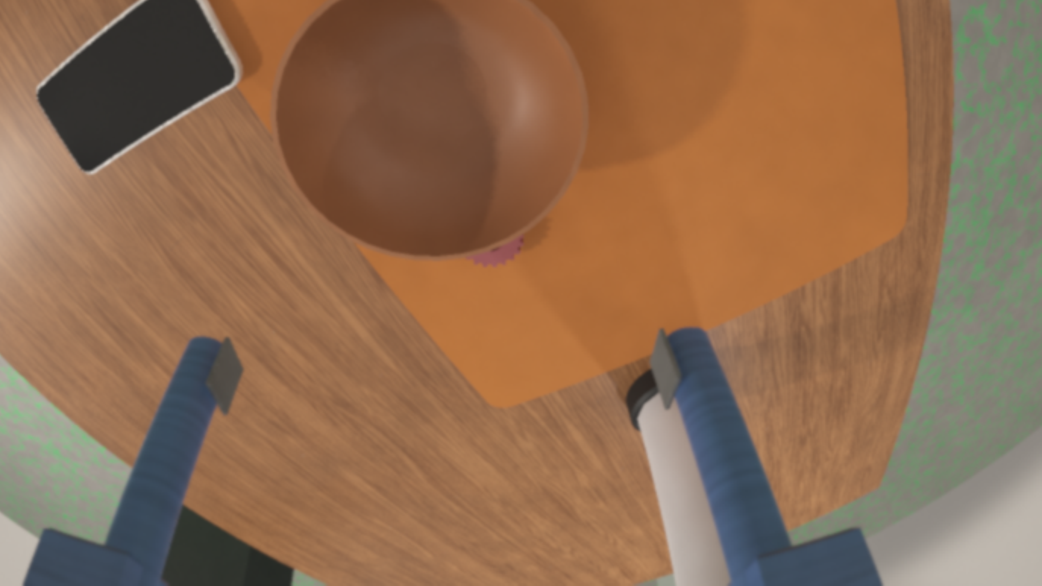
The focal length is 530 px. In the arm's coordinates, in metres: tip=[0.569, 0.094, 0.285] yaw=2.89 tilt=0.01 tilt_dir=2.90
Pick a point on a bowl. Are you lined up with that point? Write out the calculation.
Bowl: at (429, 114)
Spot straight below the gripper: (451, 88)
Error right in the picture ≈ -0.012 m
Error up in the picture ≈ -0.014 m
Picture right, in the arm's axes = (cos(yaw), sin(yaw)) = (cos(2.89), sin(2.89)) = (-0.969, 0.249)
Picture up, in the arm's axes = (-sin(yaw), cos(yaw)) = (-0.249, -0.969)
Move = error right × picture right + error up × picture up = -0.012 × (-0.969, 0.249) + (-0.014) × (-0.249, -0.969) = (0.015, 0.011) m
Target = tip + move = (0.569, 0.094) + (0.015, 0.011) = (0.584, 0.105) m
Length of the move = √(0.015² + 0.011²) = 0.019 m
Lined up (within 0.02 m)? 0.019 < 0.02, so yes
